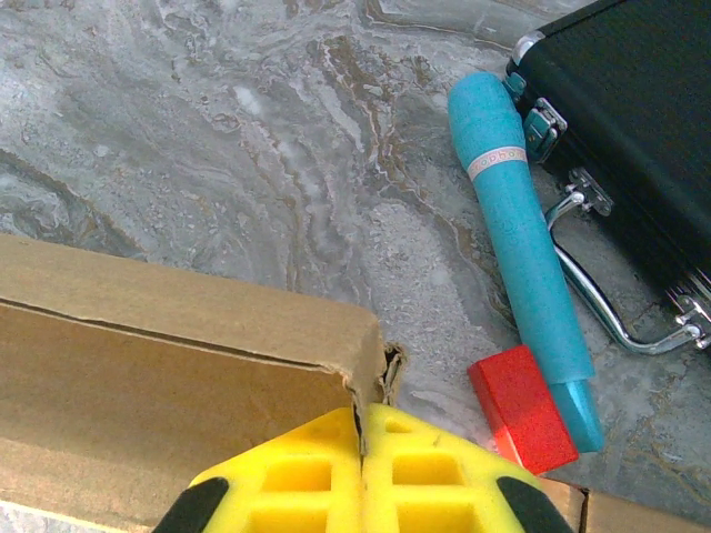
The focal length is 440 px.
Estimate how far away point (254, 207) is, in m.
0.298
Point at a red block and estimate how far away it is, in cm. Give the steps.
Position in the image: (531, 435)
Edge pixels: (491, 427), (553, 399)
Apparent size = √((553 − 491)² + (427 − 399)²) = 68 px
Physical size ≈ 3.5 cm
Distance from the camera = focal length × physical size / apparent size = 440 × 3.5 / 68 = 22.6 cm
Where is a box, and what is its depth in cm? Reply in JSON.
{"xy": [591, 511], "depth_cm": 18.0}
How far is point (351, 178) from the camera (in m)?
0.305
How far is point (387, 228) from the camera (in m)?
0.290
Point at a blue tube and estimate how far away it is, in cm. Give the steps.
Position in the image: (484, 121)
Edge pixels: (471, 76), (581, 452)
Apparent size = √((581 − 471)² + (452 − 76)²) = 392 px
Physical size ≈ 23.2 cm
Distance from the camera = focal length × physical size / apparent size = 440 × 23.2 / 392 = 26.0 cm
